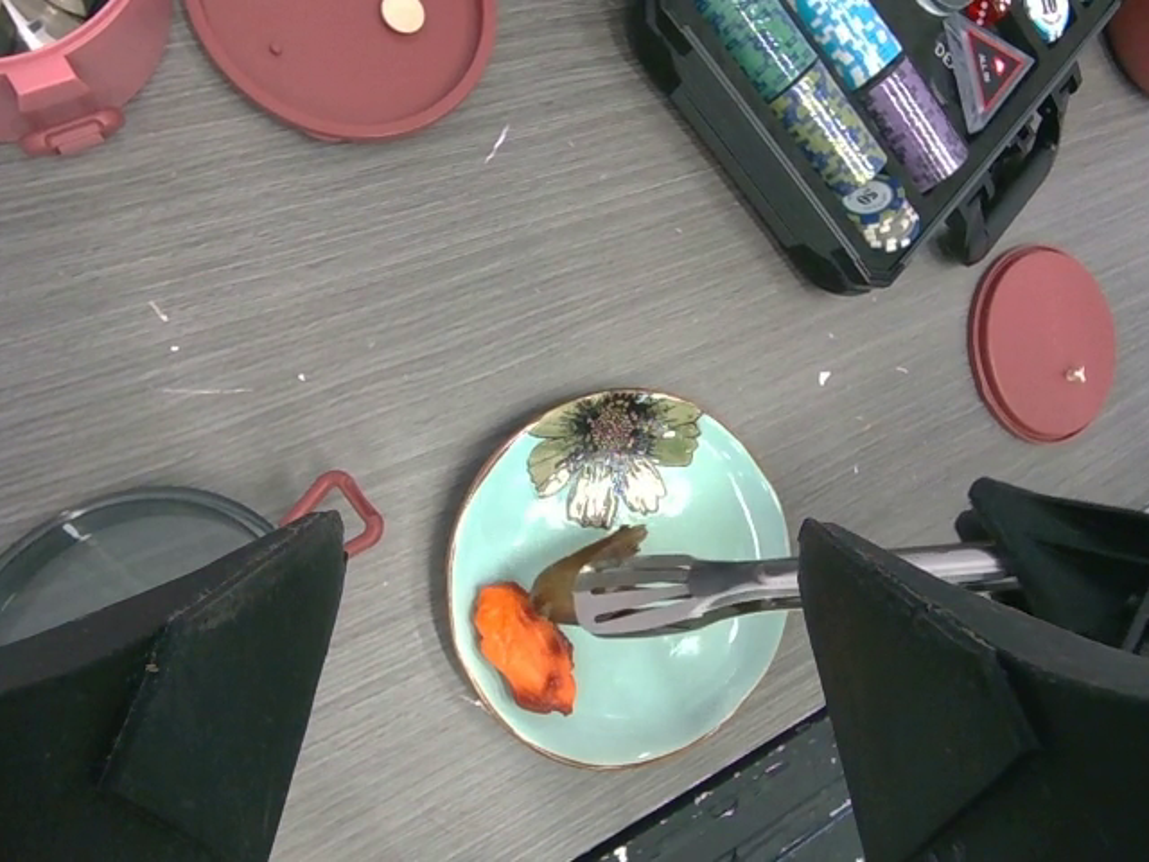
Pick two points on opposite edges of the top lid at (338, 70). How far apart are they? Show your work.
Actual size ≈ 12.2 cm
Endpoints: (219, 70), (483, 70)
Size in pixels = 483 - 219 = 264 px
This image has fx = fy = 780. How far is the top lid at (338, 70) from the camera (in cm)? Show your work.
Distance = focal length · actual size / size in pixels = 780 · 12.2 / 264 = 36.0 cm
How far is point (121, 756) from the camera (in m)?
0.077
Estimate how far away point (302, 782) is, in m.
0.364
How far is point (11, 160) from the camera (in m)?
0.327
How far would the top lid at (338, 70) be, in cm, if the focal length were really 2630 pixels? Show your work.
Distance = focal length · actual size / size in pixels = 2630 · 12.2 / 264 = 121.5 cm
